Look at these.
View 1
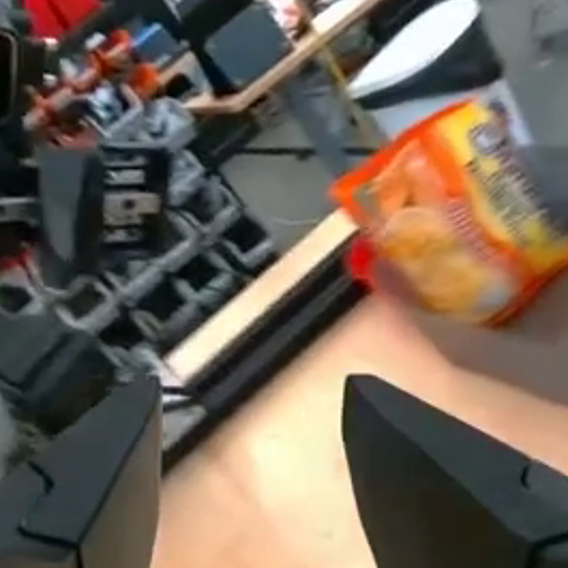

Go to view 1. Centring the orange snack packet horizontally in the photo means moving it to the left.
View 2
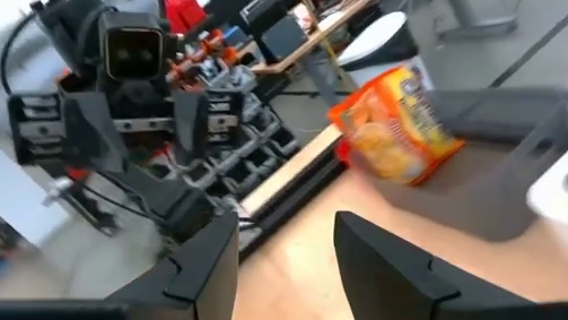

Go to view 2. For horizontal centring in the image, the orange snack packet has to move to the left.
